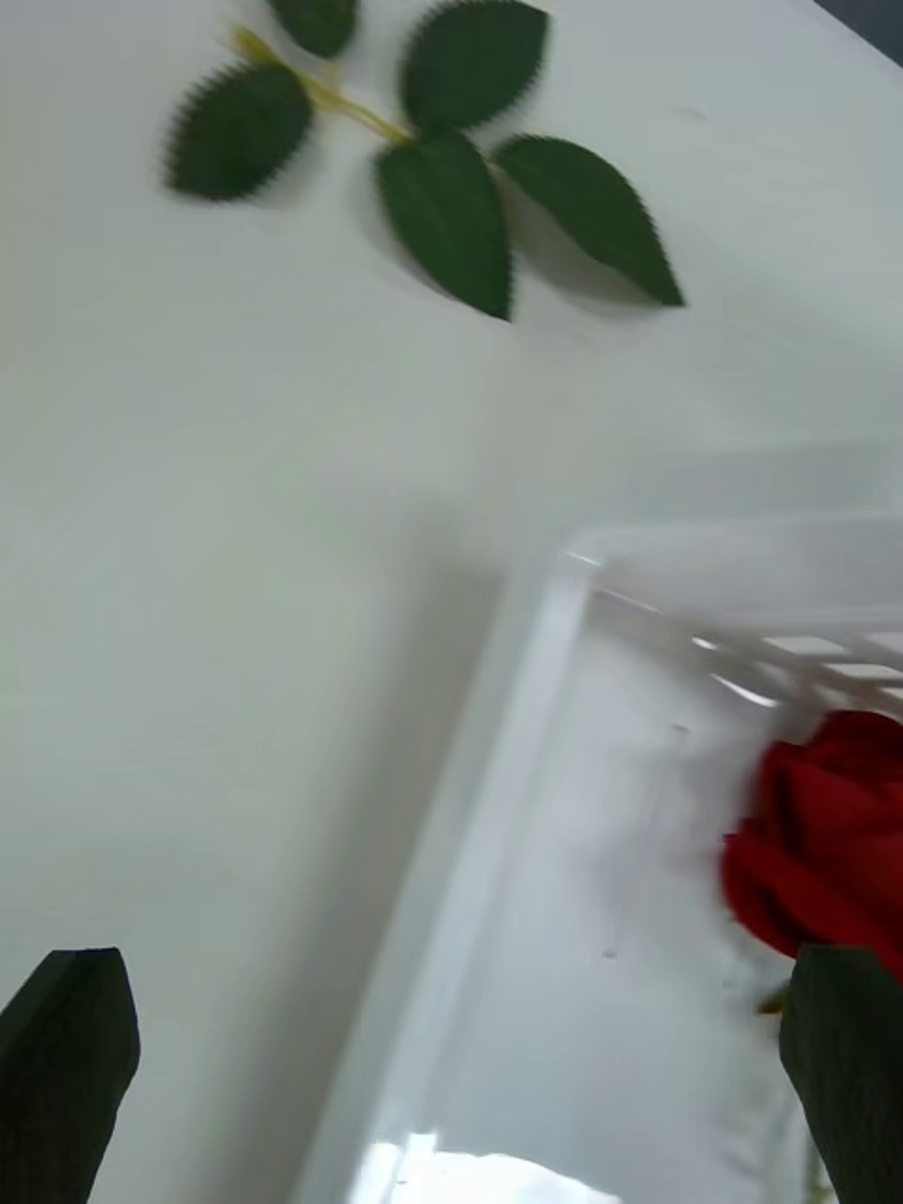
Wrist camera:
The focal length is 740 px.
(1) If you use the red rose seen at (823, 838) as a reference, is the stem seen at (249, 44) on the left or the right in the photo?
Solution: Left.
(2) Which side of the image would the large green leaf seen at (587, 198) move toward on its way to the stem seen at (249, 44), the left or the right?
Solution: Left.
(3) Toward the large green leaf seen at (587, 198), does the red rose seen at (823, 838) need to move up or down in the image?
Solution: Up.
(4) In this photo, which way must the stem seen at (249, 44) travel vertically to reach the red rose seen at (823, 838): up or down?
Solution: Down.
